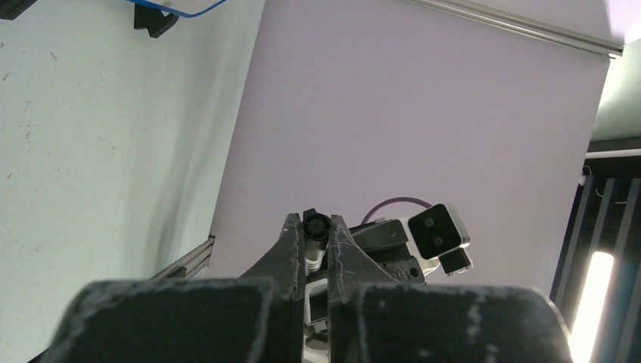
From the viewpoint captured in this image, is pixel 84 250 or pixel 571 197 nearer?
pixel 84 250

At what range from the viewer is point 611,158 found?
1982mm

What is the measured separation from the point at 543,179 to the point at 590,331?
161.5cm

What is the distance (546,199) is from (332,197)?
0.577 meters

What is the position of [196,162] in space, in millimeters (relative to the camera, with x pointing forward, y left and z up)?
(571, 222, 33)

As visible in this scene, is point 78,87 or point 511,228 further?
point 511,228

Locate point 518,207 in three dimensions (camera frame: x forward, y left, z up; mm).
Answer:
(862, -521, -69)

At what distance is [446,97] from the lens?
2.763 feet

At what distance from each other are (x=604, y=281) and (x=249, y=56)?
2.278 m

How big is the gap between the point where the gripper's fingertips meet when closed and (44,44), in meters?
0.218

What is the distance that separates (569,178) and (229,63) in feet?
2.975

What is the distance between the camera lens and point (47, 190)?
9.50 inches

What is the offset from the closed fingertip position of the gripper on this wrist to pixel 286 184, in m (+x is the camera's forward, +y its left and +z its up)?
(0.675, 0.092, 0.011)

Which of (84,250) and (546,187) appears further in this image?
(546,187)

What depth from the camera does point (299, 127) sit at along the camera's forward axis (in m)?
0.822

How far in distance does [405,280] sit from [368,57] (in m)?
0.698

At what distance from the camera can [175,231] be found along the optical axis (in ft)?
1.782

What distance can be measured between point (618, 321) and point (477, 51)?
1.967 metres

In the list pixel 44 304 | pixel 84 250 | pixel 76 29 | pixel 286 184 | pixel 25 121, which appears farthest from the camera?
pixel 286 184

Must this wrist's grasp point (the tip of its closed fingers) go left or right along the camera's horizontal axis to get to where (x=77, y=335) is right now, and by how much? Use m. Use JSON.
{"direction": "left", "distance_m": 0.022}

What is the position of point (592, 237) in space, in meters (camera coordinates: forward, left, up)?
(2.063, -1.727, -0.354)

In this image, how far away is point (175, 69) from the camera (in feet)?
1.318

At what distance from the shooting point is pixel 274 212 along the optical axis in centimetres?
82.5

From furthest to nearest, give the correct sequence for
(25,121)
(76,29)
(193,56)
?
(193,56) → (76,29) → (25,121)

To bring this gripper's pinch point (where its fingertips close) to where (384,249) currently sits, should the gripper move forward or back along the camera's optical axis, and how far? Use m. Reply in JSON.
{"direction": "forward", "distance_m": 0.121}

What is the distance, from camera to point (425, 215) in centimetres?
30.2

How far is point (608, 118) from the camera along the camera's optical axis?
183.1 centimetres
